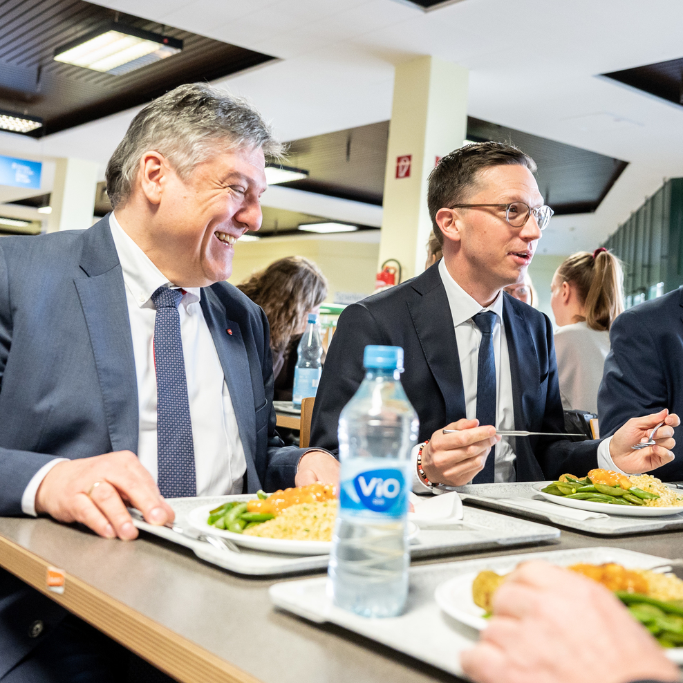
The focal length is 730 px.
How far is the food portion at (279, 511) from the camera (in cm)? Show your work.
Endpoints: (210, 511), (335, 518)
Real size ≈ 16.5 cm
Size in the image = √((335 - 210)² + (518 - 511)²) = 125 px
Depth = focal length · real size / size in the image = 730 · 16.5 / 125 = 96.4 cm
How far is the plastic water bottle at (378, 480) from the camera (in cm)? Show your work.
Endpoints: (384, 345), (365, 616)
Real size ≈ 25.6 cm
Size in the image = √((384 - 365)² + (616 - 345)²) = 272 px
Depth = focal length · real size / size in the image = 730 · 25.6 / 272 = 68.7 cm
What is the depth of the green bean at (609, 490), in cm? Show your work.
Endpoints: (593, 484), (628, 492)
Real size ≈ 6.7 cm
Size in the image = √((628 - 593)² + (492 - 484)²) = 36 px
Depth = focal length · real size / size in the image = 730 · 6.7 / 36 = 135.9 cm
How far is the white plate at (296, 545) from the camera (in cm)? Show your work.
Endpoints: (186, 519), (409, 540)
Real size ≈ 26.8 cm
Size in the image = √((409 - 186)² + (540 - 519)²) = 224 px
Depth = focal length · real size / size in the image = 730 · 26.8 / 224 = 87.3 cm
